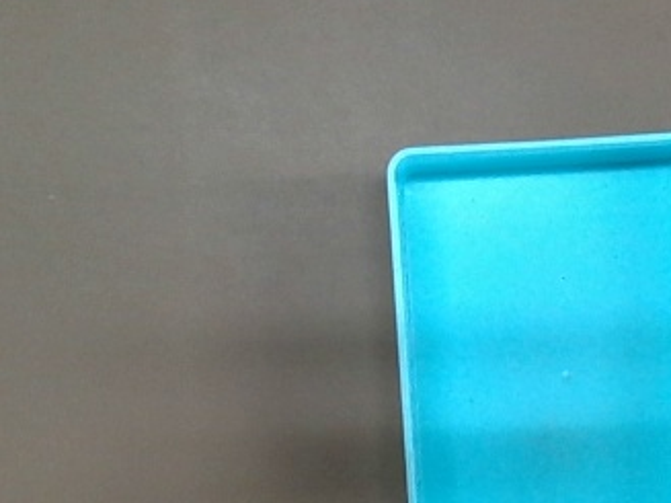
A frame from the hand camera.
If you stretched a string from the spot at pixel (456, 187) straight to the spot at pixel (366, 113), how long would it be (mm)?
79
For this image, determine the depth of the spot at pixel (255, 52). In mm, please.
552
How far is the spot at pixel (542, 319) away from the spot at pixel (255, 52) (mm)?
267
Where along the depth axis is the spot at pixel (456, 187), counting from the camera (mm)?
547
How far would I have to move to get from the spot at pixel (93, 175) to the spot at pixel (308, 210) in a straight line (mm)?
148
